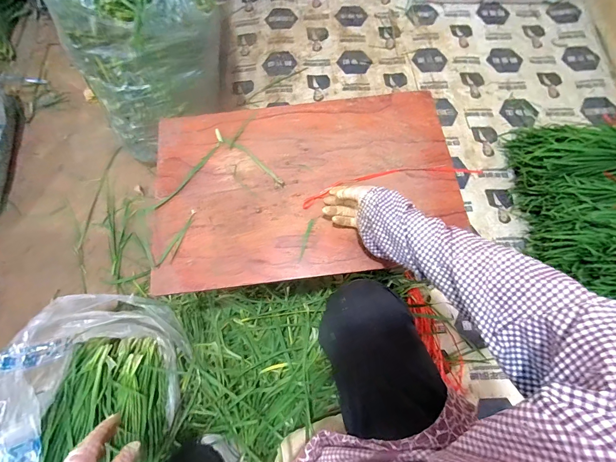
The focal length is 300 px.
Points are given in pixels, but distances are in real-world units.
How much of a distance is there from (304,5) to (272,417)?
1466mm

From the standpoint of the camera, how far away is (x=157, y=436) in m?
0.681

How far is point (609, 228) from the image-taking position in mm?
776

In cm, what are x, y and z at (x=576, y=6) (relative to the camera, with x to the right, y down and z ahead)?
(104.0, -86.9, 115.1)

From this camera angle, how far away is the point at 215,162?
615 millimetres

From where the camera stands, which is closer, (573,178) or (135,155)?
(573,178)

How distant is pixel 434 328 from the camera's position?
2.699 ft

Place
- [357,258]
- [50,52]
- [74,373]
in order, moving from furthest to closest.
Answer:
[50,52] > [74,373] > [357,258]

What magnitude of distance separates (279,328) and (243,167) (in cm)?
37.7

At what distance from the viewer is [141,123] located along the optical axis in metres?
0.864

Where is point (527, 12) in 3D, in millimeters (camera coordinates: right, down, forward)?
(846, -841, 1144)

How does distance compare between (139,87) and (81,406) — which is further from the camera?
(139,87)

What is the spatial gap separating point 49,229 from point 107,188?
0.238 meters

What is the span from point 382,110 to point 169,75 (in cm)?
53.4

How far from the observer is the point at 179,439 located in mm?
660

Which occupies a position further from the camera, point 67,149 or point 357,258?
point 67,149

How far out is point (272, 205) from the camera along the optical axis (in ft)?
1.914

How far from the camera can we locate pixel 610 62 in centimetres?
104.7

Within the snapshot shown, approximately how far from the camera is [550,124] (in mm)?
951

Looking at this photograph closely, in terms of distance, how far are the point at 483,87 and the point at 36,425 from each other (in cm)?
154.7

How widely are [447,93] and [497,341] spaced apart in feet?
3.330

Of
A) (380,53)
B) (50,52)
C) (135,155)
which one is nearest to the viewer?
(135,155)

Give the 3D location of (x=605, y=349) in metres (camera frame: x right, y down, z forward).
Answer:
(0.237, 0.094, 0.237)
